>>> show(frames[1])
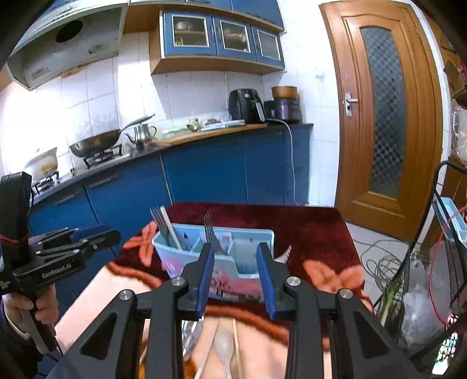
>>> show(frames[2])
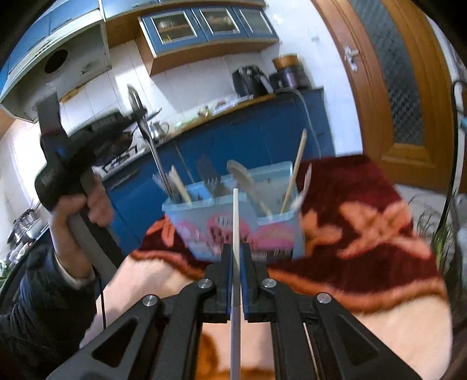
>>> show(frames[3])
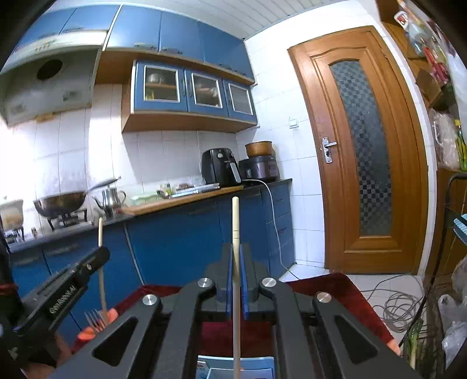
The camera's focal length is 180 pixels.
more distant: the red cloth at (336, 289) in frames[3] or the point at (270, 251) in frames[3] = The point at (270, 251) in frames[3]
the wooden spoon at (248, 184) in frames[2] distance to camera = 22.4 cm
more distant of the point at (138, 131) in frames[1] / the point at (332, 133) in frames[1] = The point at (332, 133) in frames[1]
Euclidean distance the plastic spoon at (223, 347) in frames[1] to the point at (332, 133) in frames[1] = 152.1 cm
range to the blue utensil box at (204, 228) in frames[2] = 23.6 cm
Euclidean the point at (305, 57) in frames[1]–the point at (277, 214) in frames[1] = 146.1 cm
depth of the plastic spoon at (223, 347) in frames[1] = 19.1 cm
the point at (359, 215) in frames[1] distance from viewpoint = 119.6 cm
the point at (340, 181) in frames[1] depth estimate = 124.2 cm
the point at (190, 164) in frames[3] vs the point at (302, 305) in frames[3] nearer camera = The point at (302, 305) in frames[3]
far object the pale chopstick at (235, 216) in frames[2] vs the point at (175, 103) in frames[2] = The point at (175, 103) in frames[2]
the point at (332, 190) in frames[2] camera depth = 30.4 cm
